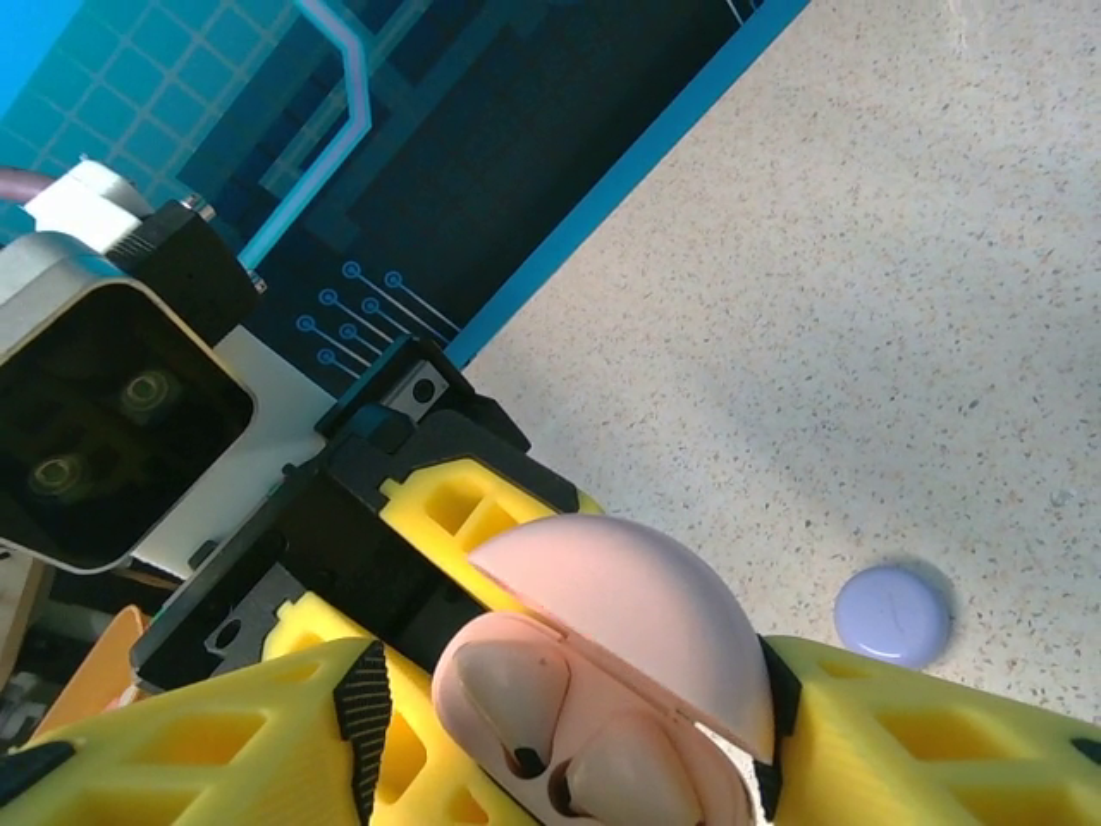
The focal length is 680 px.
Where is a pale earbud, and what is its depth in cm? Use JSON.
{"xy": [513, 680], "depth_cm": 8.8}
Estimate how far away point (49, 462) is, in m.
0.100
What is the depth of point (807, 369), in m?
0.426
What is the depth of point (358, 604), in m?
0.150
